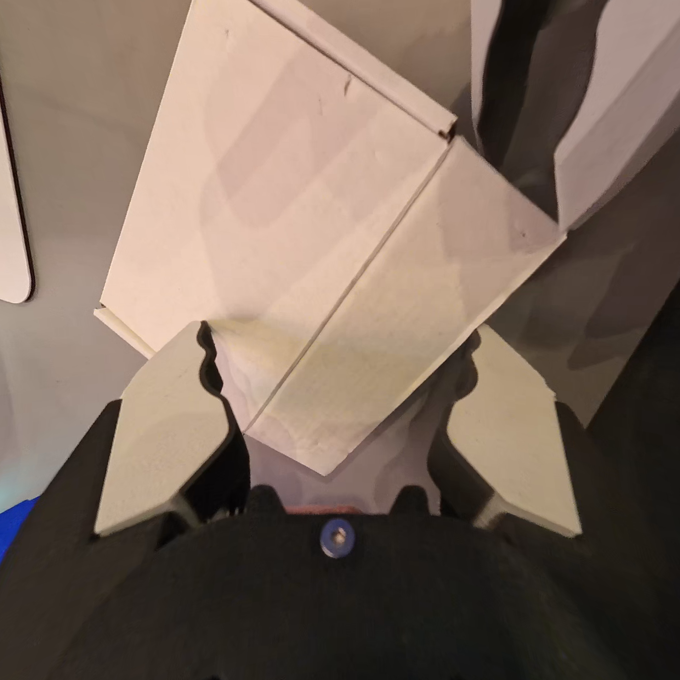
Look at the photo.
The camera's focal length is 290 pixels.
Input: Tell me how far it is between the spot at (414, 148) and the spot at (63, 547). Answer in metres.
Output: Around 0.129 meters.
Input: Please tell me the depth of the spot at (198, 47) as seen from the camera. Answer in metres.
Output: Around 0.102 meters.
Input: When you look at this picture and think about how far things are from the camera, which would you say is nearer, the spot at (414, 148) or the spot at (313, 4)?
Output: The spot at (414, 148).
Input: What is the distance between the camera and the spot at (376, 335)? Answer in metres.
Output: Around 0.117 meters.
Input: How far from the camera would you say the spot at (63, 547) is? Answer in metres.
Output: Around 0.051 meters.
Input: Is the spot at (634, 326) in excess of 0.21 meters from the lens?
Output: No.
